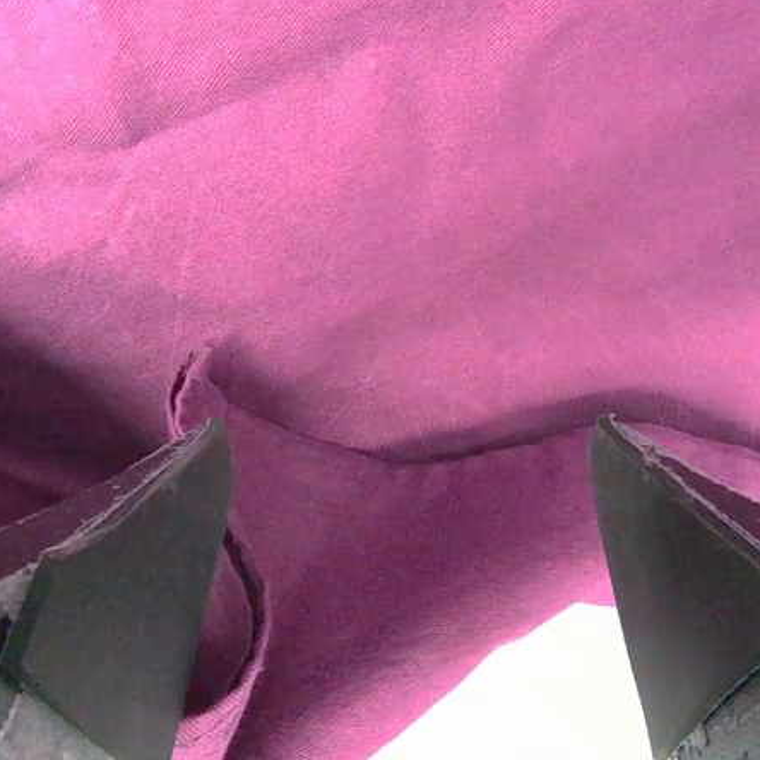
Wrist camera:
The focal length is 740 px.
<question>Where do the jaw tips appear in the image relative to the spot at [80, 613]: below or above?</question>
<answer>above</answer>
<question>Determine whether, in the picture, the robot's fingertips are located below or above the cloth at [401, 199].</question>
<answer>below</answer>
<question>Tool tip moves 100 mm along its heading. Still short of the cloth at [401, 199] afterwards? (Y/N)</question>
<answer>N</answer>
